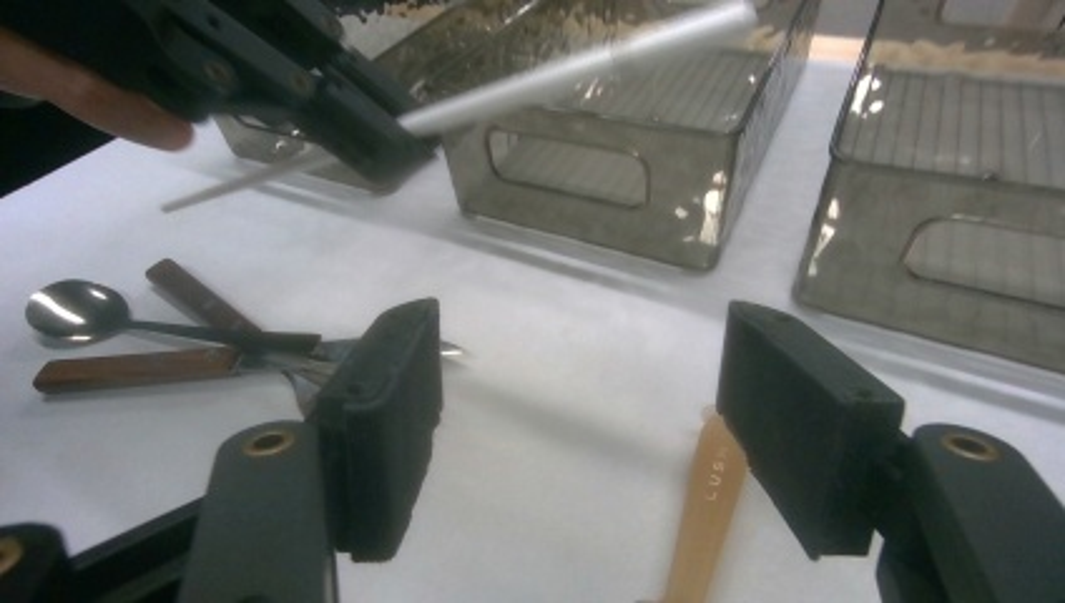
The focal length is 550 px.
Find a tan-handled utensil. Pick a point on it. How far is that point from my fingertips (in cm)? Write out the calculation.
Where the fingertips would meet: at (575, 334), depth ≈ 11.2 cm
Tan-handled utensil: at (709, 501), depth ≈ 17.4 cm
Forward = object depth - fingertip depth = 17.4 - 11.2 = 6.2 cm
Right of the fingertips ≈ 4.8 cm
Down from the fingertips ≈ 5.7 cm
Total distance = sqrt(forward^2 + right^2 + down^2) = sqrt(6.2^2 + 4.8^2 + 5.7^2) = 9.7 cm
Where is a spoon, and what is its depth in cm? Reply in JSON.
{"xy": [74, 310], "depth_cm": 27.8}
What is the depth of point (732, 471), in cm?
18.0
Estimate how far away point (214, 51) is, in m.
0.137
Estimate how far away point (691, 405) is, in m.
0.217
